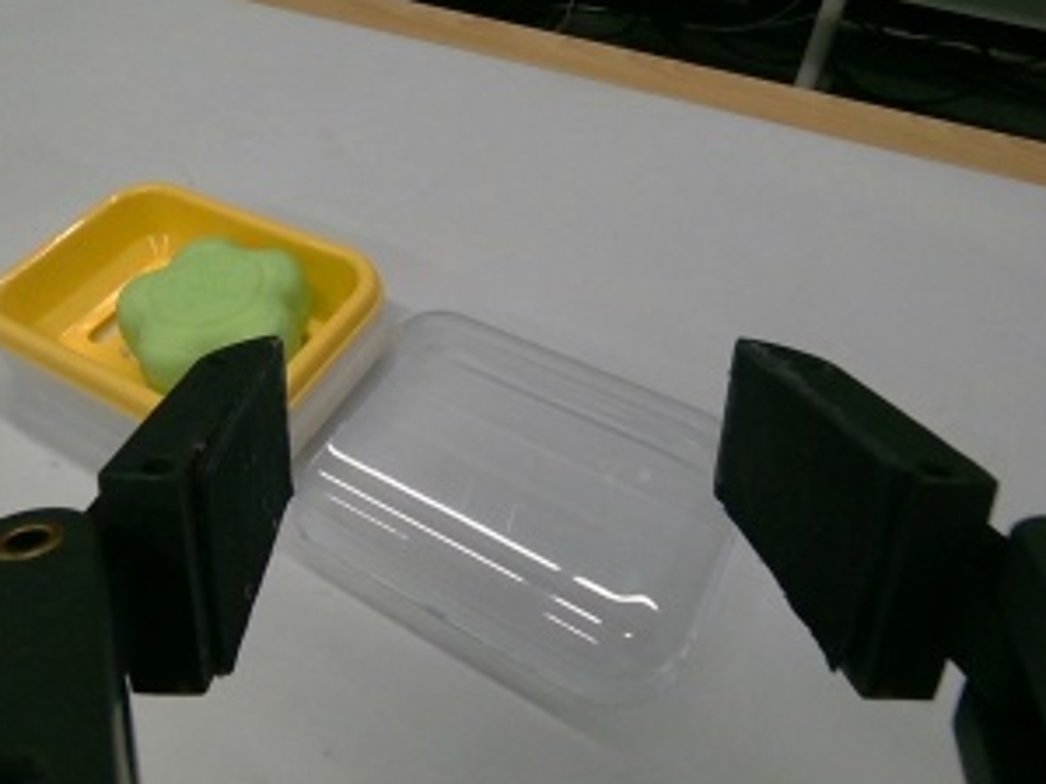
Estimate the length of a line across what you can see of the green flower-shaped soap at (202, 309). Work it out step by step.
Actual size ≈ 6.3 cm
Edge pixels: (120, 331), (307, 283)
Size in the image = sqrt((307 - 120)^2 + (331 - 283)^2) = 193 px
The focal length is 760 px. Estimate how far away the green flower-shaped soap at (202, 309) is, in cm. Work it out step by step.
Distance = focal length * actual size / size in the image = 760 * 6.3 / 193 = 24.8 cm
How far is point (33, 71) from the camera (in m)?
0.458
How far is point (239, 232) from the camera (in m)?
0.297
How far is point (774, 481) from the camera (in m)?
0.088
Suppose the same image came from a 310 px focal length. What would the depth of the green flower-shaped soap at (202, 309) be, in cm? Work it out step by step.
Distance = focal length * actual size / size in the image = 310 * 6.3 / 193 = 10.1 cm
